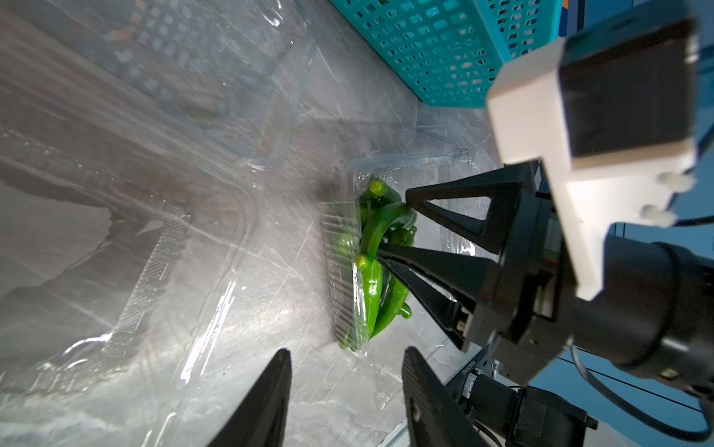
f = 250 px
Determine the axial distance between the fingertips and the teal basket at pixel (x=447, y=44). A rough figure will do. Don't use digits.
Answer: six inches
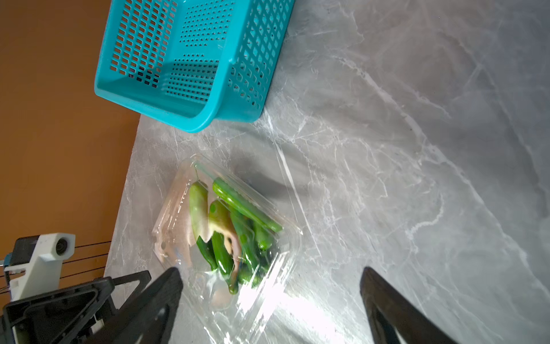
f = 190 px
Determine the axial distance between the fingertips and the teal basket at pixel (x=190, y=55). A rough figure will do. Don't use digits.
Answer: fourteen inches
